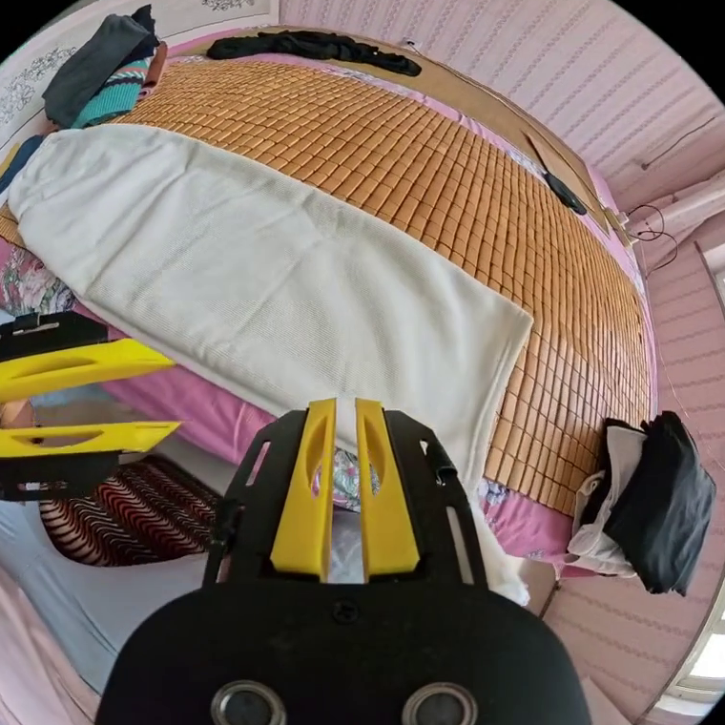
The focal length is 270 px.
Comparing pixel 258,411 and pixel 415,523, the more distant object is pixel 258,411.
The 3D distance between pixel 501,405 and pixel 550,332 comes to 8.1 in.
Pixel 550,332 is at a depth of 17.2 in.
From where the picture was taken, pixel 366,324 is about 12.4 in away.
